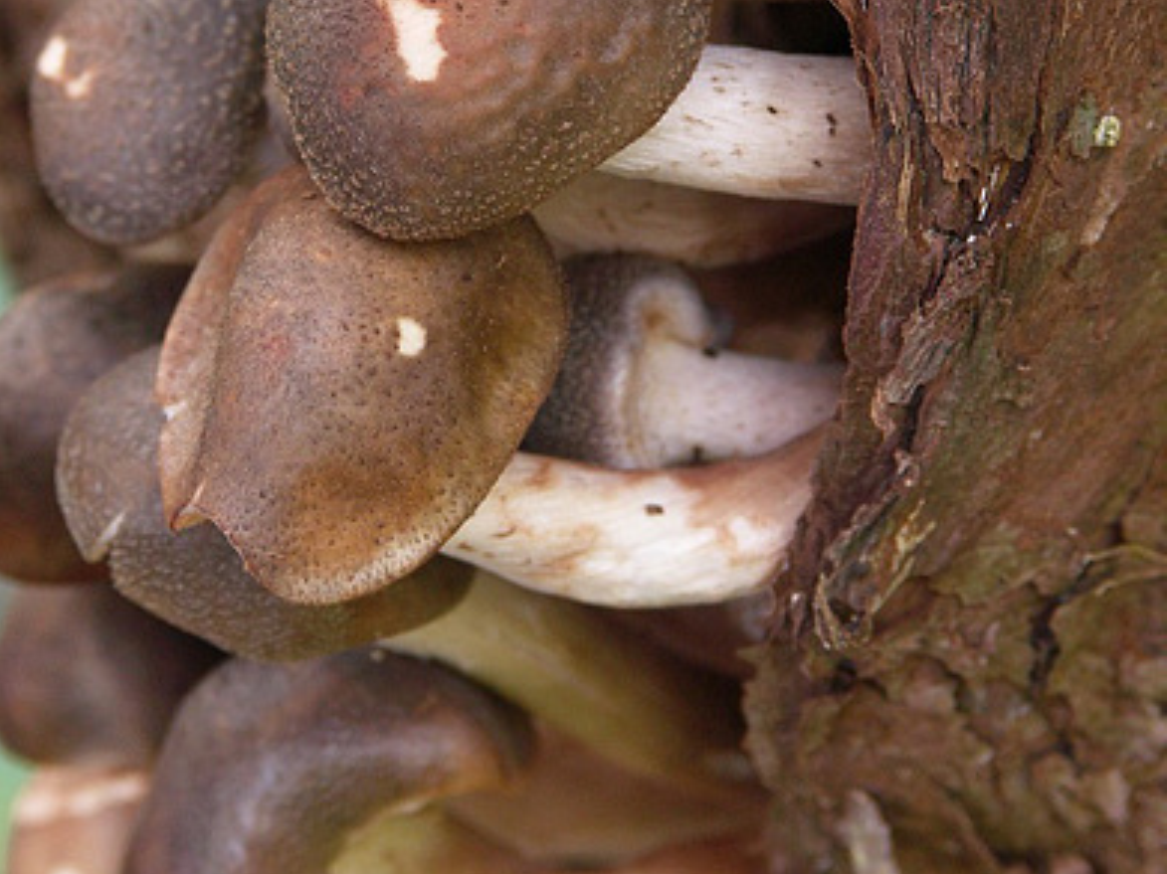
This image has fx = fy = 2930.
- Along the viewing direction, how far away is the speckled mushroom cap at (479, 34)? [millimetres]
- 235 mm.
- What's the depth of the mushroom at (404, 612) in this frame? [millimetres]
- 271 mm.
